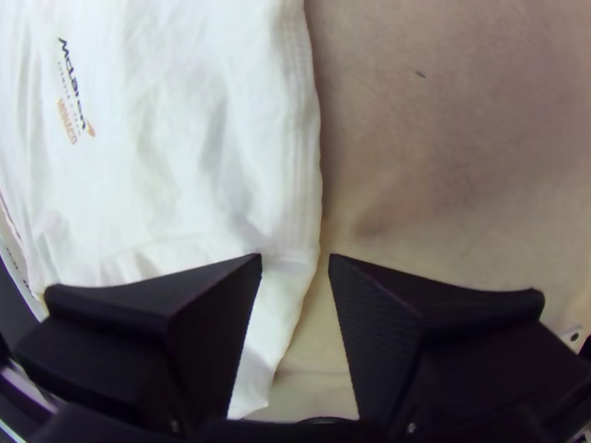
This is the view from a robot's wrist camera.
Input: How far off is pixel x=438, y=214 from pixel x=193, y=96, in millimetres?
Output: ~118 mm
Input: Pixel x=323, y=281 vs pixel x=495, y=239: is the first one nearer the camera? (Y/N)
Output: N
Input: Does the camera see pixel x=290, y=328 from a shorter distance than pixel x=438, y=214? (Y/N)
Output: N
Input: Judging from the image, how far is pixel x=290, y=328 from pixel x=323, y=281, in millimetres?
Output: ~41 mm
Input: i need the depth for pixel x=64, y=124
(Unit: millimetres)
Output: ~149 mm
